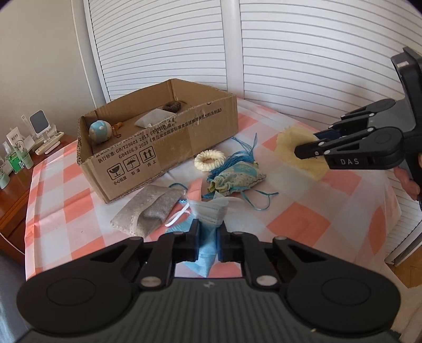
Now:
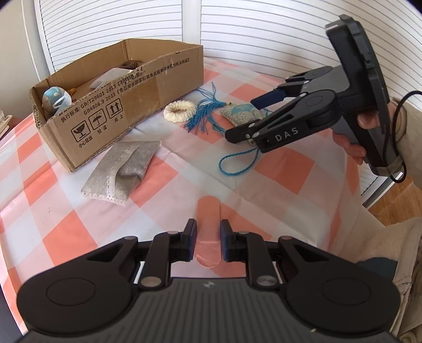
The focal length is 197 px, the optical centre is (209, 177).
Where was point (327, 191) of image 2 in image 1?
[336, 256]
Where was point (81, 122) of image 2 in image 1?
[116, 164]
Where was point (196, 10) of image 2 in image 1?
[238, 51]
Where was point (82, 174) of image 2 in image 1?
[114, 207]
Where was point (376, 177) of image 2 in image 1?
[415, 226]
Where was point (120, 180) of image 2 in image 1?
[142, 220]
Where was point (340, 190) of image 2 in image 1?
[353, 255]
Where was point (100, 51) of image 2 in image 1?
[147, 89]
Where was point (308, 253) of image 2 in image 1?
on the gripper
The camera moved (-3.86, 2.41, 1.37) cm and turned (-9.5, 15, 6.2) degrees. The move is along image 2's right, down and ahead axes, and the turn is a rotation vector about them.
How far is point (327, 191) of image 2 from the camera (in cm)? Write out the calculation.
Match in image 1: (336, 256)
Lens distortion: too large to triangulate
Depth by eye ≈ 19.1 cm
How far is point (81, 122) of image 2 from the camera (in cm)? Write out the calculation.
Match in image 1: (116, 164)
Lens distortion: too large to triangulate
Depth by eye ≈ 17.6 cm
